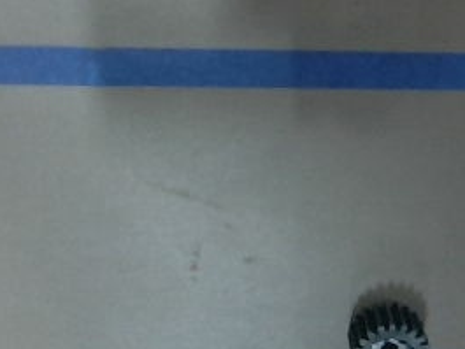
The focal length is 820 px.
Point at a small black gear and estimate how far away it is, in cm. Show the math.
Pixel: (390, 346)
Endpoints: (350, 342), (427, 342)
Size in pixels = 427 − 350 = 77 px
Actual size ≈ 2.1 cm
Depth = focal length × actual size ÷ size in pixels = 820 × 2.1 ÷ 77 = 22.4 cm
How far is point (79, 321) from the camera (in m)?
0.227
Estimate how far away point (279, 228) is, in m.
0.222
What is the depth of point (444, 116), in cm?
21.4
